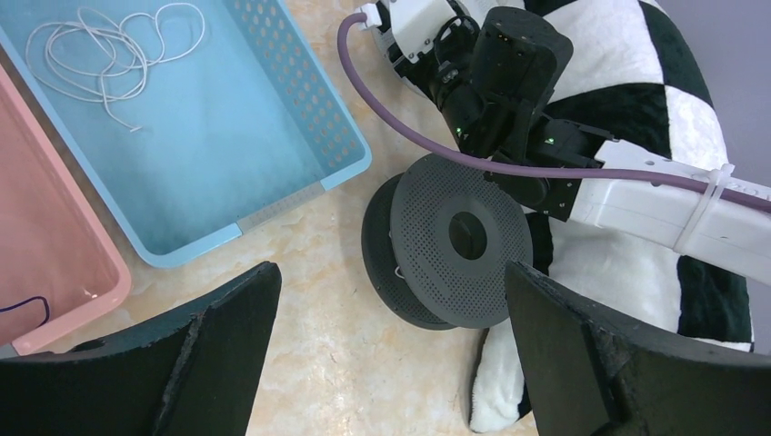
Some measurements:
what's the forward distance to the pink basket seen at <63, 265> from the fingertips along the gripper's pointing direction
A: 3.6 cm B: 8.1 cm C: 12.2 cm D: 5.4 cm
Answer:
B: 8.1 cm
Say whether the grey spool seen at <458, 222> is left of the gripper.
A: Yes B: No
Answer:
B: No
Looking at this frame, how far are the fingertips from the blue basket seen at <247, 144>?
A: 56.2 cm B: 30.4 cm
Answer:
B: 30.4 cm
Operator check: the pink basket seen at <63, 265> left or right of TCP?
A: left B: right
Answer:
A: left
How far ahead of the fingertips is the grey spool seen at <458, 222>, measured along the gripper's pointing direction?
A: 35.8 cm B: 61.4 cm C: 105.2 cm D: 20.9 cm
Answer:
D: 20.9 cm
